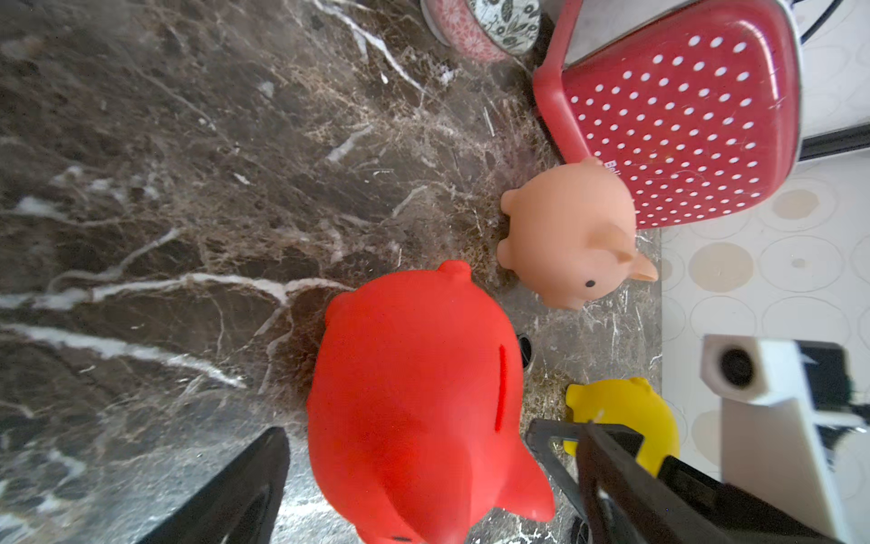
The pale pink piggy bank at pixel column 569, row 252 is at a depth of 24 centimeters.
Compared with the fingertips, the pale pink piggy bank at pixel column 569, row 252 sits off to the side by 11 centimeters to the right.
